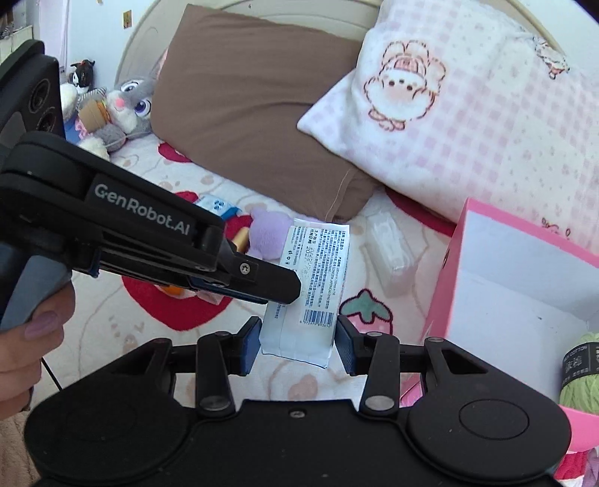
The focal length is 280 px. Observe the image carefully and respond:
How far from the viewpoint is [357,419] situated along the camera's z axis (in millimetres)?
53

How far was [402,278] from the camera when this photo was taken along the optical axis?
290mm

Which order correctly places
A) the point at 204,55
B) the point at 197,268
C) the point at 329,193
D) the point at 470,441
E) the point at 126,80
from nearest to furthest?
the point at 470,441
the point at 197,268
the point at 329,193
the point at 204,55
the point at 126,80

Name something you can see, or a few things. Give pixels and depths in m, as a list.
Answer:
- white packet (311, 289): 0.140 m

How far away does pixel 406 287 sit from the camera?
0.31 m

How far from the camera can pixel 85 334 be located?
0.28 meters

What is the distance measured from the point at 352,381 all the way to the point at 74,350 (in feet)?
1.13

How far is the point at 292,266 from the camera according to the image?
5.73 inches

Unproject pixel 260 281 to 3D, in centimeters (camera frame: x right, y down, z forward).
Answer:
(-1.6, 0.9, 12.3)

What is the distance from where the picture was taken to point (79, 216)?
0.06 metres

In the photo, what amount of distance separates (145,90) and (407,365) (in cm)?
85.6

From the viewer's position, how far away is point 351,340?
0.338ft

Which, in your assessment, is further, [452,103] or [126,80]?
[126,80]

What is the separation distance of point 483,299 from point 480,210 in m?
0.12

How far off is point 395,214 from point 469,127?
0.18m

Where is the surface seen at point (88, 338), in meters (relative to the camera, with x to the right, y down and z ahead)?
(-0.270, 0.102, 0.278)

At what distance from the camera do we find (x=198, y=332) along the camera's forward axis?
0.30 metres

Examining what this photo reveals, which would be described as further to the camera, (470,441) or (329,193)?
(329,193)
